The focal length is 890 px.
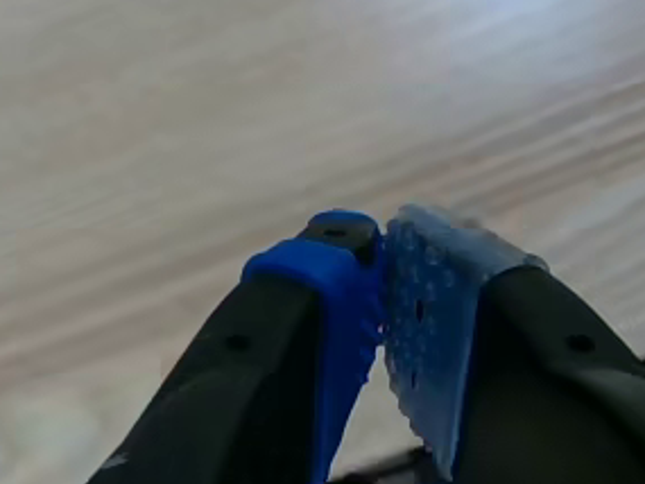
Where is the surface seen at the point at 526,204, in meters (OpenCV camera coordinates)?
(0.042, -0.008, 0.183)

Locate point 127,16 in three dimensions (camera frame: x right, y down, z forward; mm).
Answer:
(-42, -49, 192)

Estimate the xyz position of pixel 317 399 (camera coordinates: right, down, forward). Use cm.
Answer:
(-0.1, 1.9, 10.7)

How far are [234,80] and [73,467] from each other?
0.085 metres

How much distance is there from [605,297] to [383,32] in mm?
71

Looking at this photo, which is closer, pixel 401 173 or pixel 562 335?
pixel 562 335

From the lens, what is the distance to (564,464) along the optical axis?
0.086 m

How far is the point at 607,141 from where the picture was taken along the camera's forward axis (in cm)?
18.4

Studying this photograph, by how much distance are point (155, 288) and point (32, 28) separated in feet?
0.210

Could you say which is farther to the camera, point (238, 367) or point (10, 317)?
point (10, 317)

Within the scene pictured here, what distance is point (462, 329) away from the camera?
0.347 ft

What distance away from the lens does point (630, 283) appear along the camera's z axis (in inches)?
7.07

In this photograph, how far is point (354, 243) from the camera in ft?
0.381

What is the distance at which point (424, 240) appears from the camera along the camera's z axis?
0.384 ft

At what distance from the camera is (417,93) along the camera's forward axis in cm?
18.7

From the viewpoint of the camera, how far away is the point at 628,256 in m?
0.180

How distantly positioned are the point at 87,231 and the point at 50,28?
0.152 feet

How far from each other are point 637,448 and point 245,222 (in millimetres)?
118

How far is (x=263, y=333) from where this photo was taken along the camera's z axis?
3.70 inches

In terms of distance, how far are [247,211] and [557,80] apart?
0.070 meters

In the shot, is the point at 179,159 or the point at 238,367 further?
the point at 179,159
